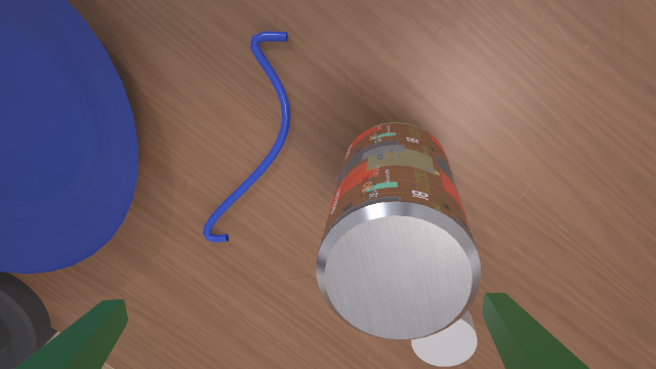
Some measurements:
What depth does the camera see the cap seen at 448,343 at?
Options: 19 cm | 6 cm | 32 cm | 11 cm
32 cm

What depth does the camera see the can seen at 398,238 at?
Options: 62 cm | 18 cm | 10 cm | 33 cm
18 cm

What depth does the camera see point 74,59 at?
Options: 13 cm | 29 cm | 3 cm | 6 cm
29 cm

